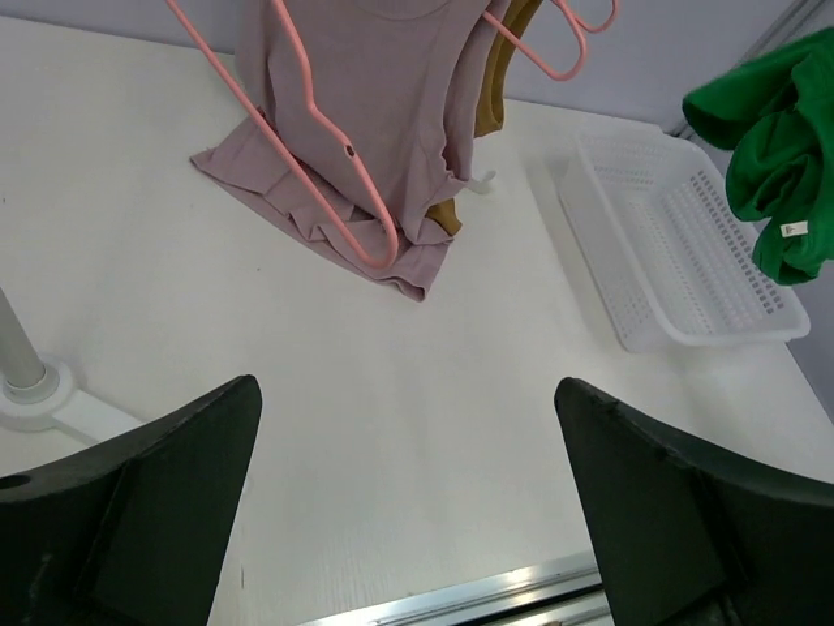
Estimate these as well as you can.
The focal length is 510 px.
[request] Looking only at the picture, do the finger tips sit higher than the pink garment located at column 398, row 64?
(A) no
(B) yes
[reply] A
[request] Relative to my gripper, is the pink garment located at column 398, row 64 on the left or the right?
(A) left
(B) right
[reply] A
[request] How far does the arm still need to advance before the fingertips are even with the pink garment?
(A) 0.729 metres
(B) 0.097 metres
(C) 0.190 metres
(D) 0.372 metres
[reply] D
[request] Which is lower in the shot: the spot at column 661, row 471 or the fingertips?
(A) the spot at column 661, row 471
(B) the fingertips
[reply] A
